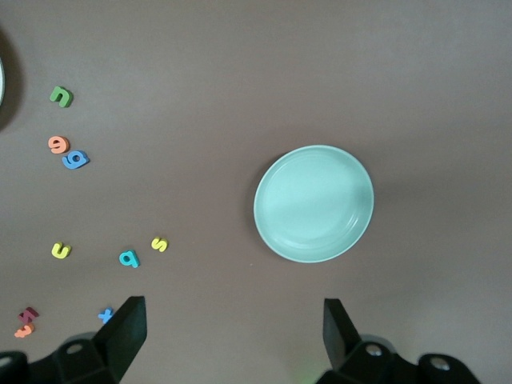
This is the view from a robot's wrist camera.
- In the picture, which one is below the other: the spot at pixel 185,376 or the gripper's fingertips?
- The spot at pixel 185,376.
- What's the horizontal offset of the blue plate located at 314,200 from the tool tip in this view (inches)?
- Right: 4.3 in.
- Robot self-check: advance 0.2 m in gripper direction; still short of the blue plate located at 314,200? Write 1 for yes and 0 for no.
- 1
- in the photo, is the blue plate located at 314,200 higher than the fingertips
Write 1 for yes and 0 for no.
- 1.
